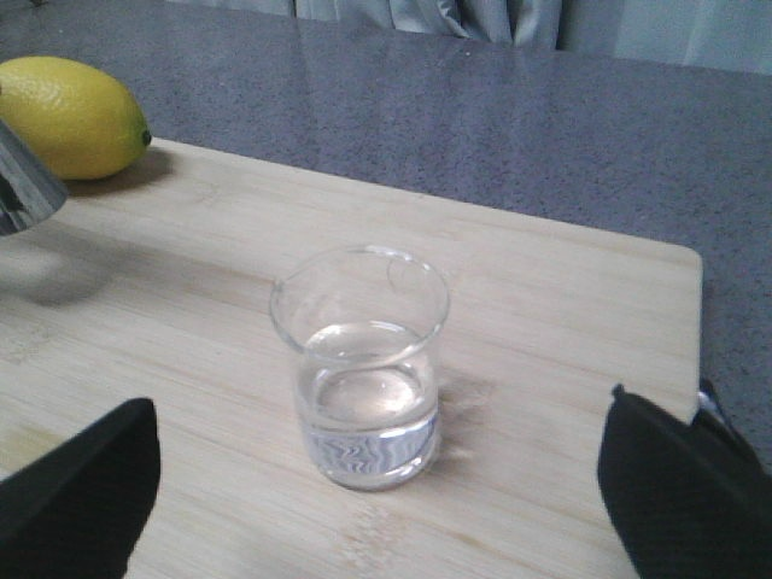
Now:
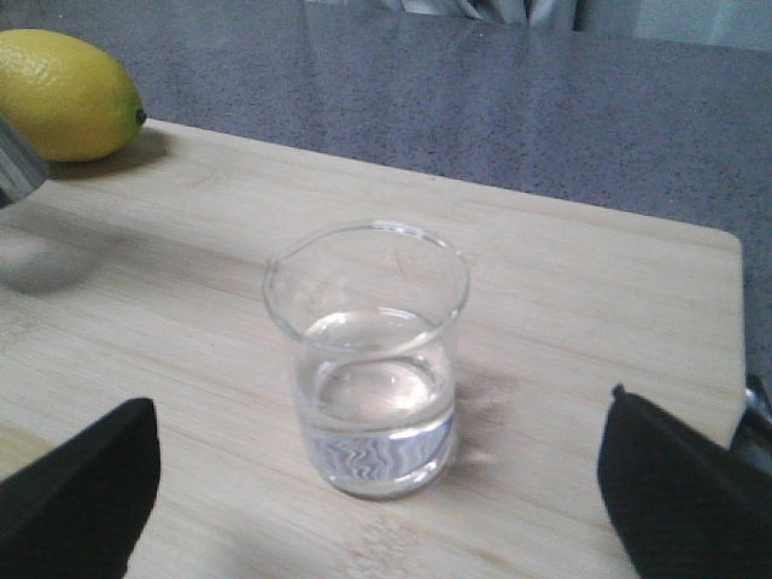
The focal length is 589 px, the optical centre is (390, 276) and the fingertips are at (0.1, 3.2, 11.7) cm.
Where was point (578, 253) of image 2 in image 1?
[553, 268]
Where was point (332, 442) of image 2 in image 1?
[329, 440]
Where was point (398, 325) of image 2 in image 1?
[387, 337]
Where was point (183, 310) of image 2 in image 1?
[191, 321]
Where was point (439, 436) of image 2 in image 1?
[424, 434]
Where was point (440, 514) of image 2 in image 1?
[425, 503]
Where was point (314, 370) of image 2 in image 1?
[312, 377]
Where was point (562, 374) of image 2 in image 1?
[536, 379]
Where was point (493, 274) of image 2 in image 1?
[475, 287]
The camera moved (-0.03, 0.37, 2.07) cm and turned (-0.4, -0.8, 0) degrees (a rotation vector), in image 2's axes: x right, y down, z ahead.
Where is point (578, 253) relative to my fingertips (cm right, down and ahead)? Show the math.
In image 1: (553, 268)
Lens distortion: small
Corrected for the turn = (553, 268) rotated by (0.4, 0.8, 0) degrees = (562, 264)
Disparity in x = 562 - 578 = -16 px
Pixels from centre = 562 - 390 = 172 px
Depth = (focal length * move right - pixels from centre * move ahead) / disparity = (589 * (-0.03) - 172 * 2.07) / (-16) = (-17.67 - 356.04) / (-16) = -373.71 / (-16) = 23.4 cm
Right of the camera = (x - centre x) * depth / focal length = (578 - 390) * 23.4 / 589 = 7.5 cm
Down from the camera = (y - centre y) * depth / focal length = (253 - 276) * 23.4 / 589 = -0.9 cm
Offset = (right, down, depth) - fingertips = (7.5, -0.9, 23.4) - (0.1, 3.2, 11.7) = (7.4, -4.1, 11.7) cm
Is that point where the fingertips would close? no
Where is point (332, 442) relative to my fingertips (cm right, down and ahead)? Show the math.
In image 1: (329, 440)
Lens distortion: small
Corrected for the turn = (329, 440) rotated by (0.4, 0.8, 0) degrees = (337, 435)
Disparity in y = 435 - 442 = -7 px, too small to triangulate
Estimated depth ~ 15.9 cm
Right of the camera = (x - centre x) * depth / focal length = (332 - 390) * 15.9 / 589 = -1.6 cm
Down from the camera = (y - centre y) * depth / focal length = (442 - 276) * 15.9 / 589 = 4.5 cm
Offset = (right, down, depth) - fingertips = (-1.6, 4.5, 15.9) - (0.1, 3.2, 11.7) = (-1.7, 1.3, 4.2) cm
Is that point where the fingertips would close? no
